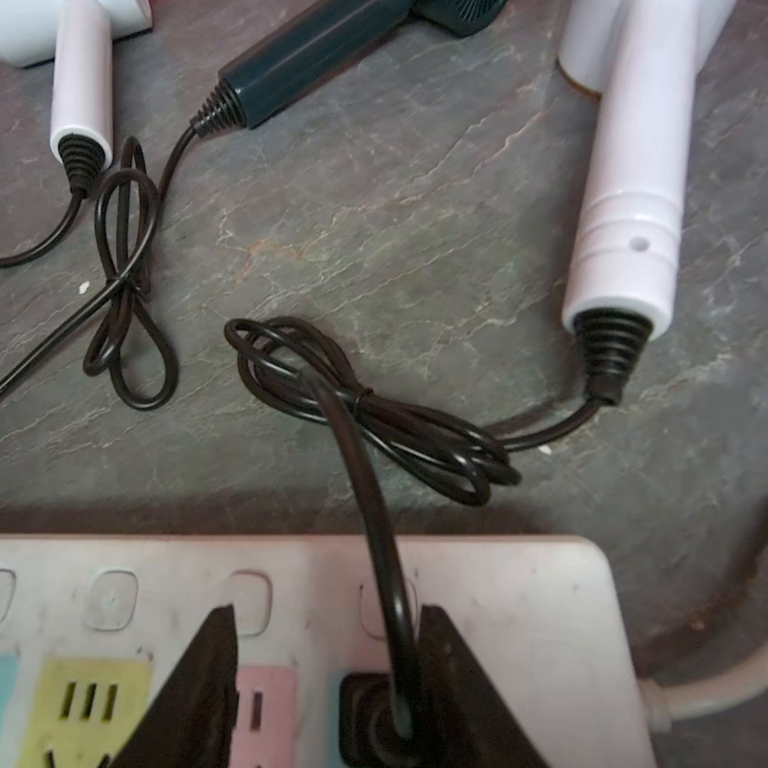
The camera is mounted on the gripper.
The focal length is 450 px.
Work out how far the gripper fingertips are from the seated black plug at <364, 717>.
Something like 35 mm.

